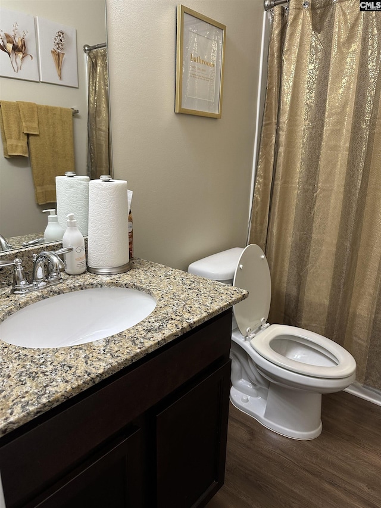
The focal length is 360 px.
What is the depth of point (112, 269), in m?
1.232
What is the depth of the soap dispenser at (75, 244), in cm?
119.2
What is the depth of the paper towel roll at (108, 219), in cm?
121.0
